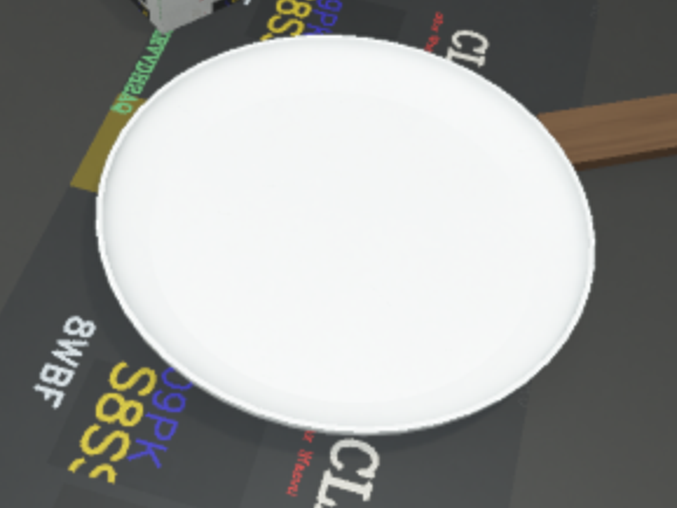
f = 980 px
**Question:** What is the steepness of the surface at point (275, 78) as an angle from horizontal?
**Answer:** 26 degrees

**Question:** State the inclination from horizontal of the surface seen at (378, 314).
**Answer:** 0 degrees

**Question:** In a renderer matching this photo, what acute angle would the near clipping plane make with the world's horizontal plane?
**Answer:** 37 degrees

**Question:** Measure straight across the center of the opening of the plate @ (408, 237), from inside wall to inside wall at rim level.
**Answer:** 21 cm

